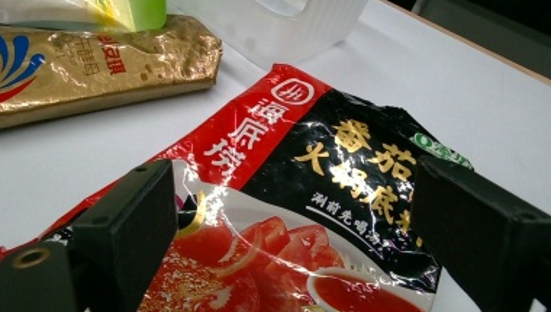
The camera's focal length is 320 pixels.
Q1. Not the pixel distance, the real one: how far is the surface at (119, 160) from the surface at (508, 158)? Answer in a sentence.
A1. Going straight from the surface at (119, 160) to the surface at (508, 158) covers 296 millimetres.

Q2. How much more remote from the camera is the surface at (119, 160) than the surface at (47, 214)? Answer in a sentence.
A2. The surface at (119, 160) is farther from the camera than the surface at (47, 214) by 29 millimetres.

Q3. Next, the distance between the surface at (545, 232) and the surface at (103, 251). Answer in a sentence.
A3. From the surface at (545, 232) to the surface at (103, 251) it is 87 millimetres.

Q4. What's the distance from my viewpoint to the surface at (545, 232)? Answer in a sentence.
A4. From the viewpoint of this photo, the surface at (545, 232) is 64 millimetres away.

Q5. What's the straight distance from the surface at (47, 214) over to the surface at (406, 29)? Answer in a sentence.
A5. The distance separating the surface at (47, 214) and the surface at (406, 29) is roughly 406 millimetres.

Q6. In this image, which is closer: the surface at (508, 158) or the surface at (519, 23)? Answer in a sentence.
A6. Between the surface at (508, 158) and the surface at (519, 23), the one more in the foreground is the surface at (508, 158).

